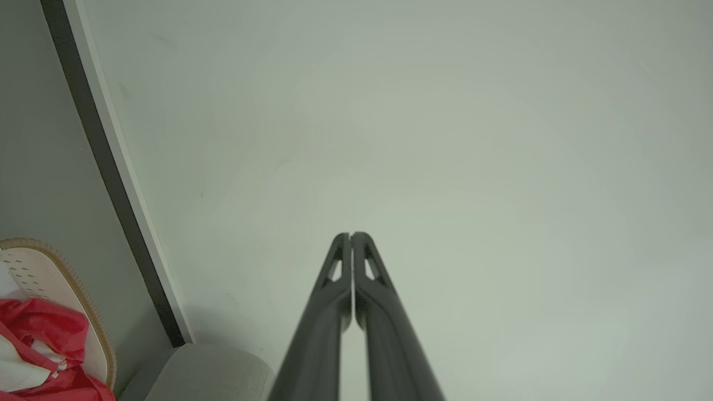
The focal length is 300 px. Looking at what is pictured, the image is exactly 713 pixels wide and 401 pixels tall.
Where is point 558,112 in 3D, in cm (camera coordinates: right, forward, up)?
(35.9, 54.1, 15.7)

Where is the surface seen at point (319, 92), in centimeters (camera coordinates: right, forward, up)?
(-6.4, 52.2, 18.6)

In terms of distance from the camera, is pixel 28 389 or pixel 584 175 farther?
pixel 584 175

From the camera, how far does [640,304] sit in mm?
715

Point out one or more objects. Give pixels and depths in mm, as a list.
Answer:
- clothing (33, 326): 339 mm

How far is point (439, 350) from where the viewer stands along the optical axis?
785 millimetres

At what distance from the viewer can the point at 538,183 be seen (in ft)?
1.95

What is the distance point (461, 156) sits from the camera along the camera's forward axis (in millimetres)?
573

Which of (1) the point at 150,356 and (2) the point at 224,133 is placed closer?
(2) the point at 224,133

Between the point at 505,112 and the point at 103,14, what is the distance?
69.8cm

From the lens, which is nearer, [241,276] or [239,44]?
[239,44]

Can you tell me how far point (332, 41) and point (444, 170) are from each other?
303 millimetres

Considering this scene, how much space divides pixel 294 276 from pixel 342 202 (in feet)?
0.74

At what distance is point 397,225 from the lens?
2.074 ft

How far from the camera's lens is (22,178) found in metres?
0.41

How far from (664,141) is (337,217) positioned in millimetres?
642

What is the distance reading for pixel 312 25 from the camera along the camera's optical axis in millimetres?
481

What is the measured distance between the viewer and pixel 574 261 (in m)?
0.67
